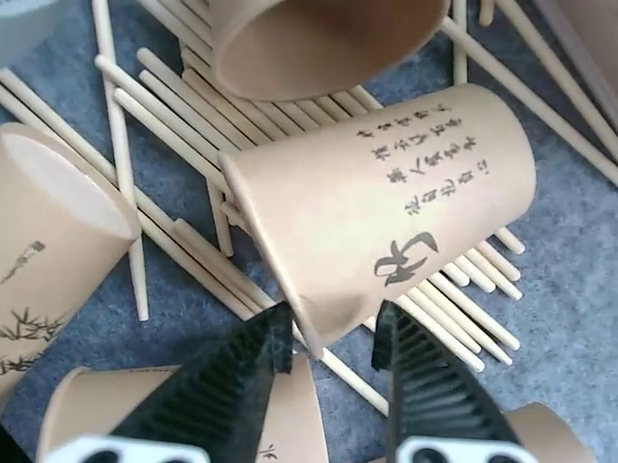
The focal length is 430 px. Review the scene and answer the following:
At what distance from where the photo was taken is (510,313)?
20.5cm

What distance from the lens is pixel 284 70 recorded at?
0.17 meters

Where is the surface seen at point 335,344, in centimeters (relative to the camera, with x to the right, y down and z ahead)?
(0.7, 5.2, 20.0)

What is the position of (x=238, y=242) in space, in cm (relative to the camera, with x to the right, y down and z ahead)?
(-3.6, 0.5, 19.0)

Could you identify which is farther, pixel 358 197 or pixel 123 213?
pixel 123 213

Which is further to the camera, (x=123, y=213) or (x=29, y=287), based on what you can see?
(x=123, y=213)

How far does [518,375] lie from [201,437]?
0.18 meters

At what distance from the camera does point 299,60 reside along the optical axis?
175 millimetres

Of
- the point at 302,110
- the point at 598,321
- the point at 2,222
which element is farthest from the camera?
the point at 598,321

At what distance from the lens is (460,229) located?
5.72 inches

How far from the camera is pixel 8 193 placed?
0.12 meters

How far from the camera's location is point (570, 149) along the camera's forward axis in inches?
7.81

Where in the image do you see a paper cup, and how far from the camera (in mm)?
(386, 206), 133 mm

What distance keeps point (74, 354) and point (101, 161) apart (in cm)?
8.5

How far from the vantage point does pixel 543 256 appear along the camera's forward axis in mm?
203

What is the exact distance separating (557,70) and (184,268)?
181mm

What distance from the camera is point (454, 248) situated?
0.15 metres

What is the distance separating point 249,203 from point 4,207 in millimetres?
67
